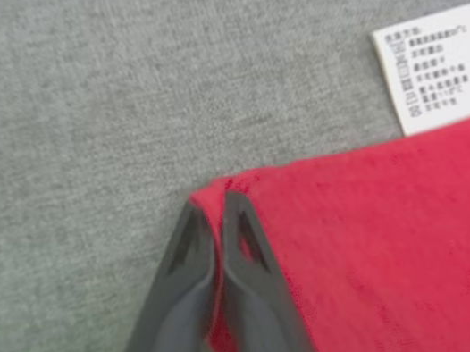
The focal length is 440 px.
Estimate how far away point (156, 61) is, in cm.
10.3
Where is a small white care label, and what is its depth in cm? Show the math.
Pixel: (432, 47)
Opposite edges: (423, 17), (454, 120)
Span in pixels = √((454 − 423)² + (120 − 17)²) = 108 px
Physical span ≈ 2.7 cm
Distance = focal length × physical span / span in pixels = 440 × 2.7 / 108 = 11.0 cm
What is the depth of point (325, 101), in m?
0.103
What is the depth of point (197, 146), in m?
0.099
